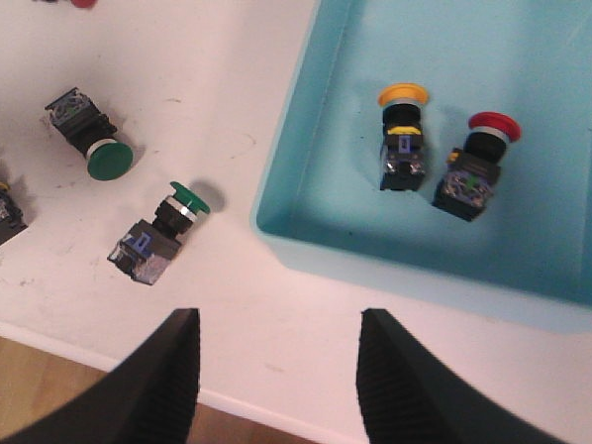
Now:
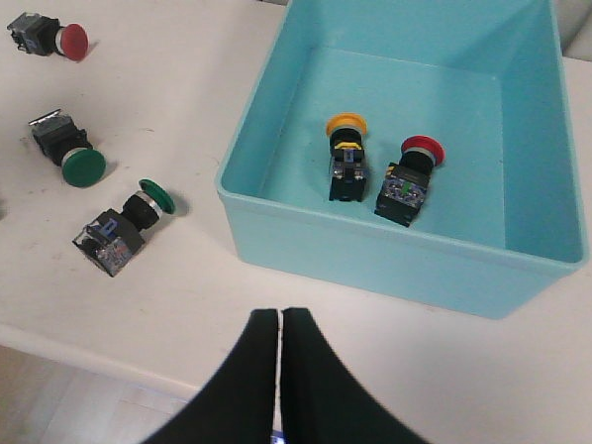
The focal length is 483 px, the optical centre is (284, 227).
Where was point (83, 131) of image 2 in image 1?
[104, 115]
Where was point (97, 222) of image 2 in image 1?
[130, 235]
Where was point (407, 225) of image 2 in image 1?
[469, 221]
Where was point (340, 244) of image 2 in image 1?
[391, 279]
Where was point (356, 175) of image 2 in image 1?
[412, 169]
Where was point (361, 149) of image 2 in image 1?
[419, 131]
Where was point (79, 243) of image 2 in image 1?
[115, 258]
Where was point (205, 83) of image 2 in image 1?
[235, 32]
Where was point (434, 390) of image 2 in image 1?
hidden
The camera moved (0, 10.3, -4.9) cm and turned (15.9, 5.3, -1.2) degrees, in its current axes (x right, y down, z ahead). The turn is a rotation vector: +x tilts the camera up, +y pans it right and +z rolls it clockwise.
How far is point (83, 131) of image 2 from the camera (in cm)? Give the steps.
Match in image 1: (104, 115)
Lens distortion: small
With the camera's turn undone = (104, 115) rotated by (-15.9, -5.3, 1.2) degrees = (58, 245)
Parallax in y = 245 - 131 = 114 px
Pixels from centre = 245 - 227 = 18 px
Depth = (focal length × move down - pixels from centre × move ahead) / parallax = (483 × 10.3 - 18 × (-4.9)) / 114 = (4974.9 - (-88.2)) / 114 = 5063.1 / 114 = 44.4 cm
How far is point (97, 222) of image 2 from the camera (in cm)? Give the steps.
Match in image 1: (130, 235)
Lens distortion: small
With the camera's turn undone = (130, 235) rotated by (-15.9, -5.3, 1.2) degrees = (69, 372)
Parallax in y = 372 - 222 = 150 px
Pixels from centre = 372 - 227 = 145 px
Depth = (focal length × move down - pixels from centre × move ahead) / parallax = (483 × 10.3 - 145 × (-4.9)) / 150 = (4974.9 - (-710.5)) / 150 = 5685.4 / 150 = 37.9 cm
